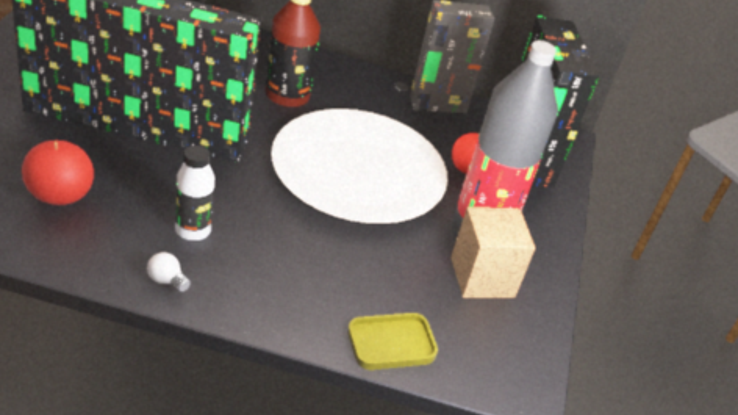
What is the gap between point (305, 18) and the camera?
4.607ft

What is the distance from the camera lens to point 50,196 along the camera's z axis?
1.200 metres

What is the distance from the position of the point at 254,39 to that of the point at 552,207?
0.507m

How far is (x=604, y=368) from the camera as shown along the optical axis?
93.72 inches

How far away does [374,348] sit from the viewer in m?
1.138

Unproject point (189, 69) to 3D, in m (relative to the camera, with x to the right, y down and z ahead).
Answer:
(-0.232, -0.179, 1.275)

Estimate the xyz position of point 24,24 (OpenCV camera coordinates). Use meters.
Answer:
(-0.436, -0.231, 1.273)

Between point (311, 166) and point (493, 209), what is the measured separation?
0.293m

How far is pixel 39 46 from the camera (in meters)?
1.290

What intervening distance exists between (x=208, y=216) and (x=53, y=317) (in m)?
1.152

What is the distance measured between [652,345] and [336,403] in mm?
917

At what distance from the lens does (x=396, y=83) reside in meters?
1.587

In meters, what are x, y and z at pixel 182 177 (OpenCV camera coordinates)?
(-0.226, -0.035, 1.175)

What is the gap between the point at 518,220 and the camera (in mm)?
1225

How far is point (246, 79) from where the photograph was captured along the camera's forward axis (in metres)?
1.270

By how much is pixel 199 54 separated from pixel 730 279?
6.696ft

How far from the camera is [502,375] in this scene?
1.143 m
